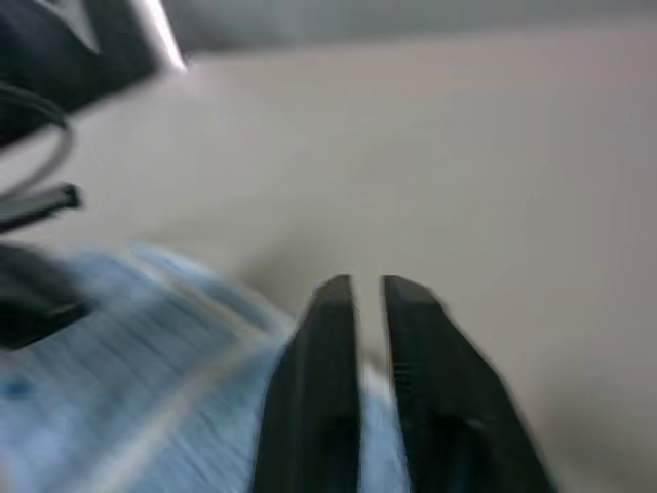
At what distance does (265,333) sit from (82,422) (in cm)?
9.1

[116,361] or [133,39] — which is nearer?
[116,361]

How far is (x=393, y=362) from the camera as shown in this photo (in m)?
0.073

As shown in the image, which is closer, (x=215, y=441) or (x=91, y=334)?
(x=215, y=441)

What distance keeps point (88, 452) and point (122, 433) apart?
0.051 ft

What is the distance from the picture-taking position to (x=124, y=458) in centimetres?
16.6

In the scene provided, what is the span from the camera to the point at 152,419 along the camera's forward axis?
0.579ft

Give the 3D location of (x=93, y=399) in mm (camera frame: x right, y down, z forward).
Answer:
(-110, 73, 191)

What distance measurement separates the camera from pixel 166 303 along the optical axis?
0.763 ft

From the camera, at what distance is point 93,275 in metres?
0.269

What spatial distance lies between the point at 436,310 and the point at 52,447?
7.49 inches

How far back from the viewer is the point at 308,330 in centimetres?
7.4

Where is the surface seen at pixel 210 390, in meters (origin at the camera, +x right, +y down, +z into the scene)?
(-0.050, 0.064, 0.180)

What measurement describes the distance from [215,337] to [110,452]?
2.55 inches

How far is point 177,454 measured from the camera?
16.2cm

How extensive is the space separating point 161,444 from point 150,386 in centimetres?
3.2

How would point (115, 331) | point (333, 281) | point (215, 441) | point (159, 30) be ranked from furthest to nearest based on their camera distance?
point (159, 30) > point (115, 331) > point (215, 441) > point (333, 281)

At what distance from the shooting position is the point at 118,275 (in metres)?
0.264

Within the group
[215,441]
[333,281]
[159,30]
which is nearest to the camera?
[333,281]

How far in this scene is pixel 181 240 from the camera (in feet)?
0.938

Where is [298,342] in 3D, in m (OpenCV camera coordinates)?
(-0.004, 0.017, 0.072)

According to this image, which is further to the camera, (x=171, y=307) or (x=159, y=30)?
(x=159, y=30)

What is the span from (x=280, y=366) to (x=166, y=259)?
22.3cm
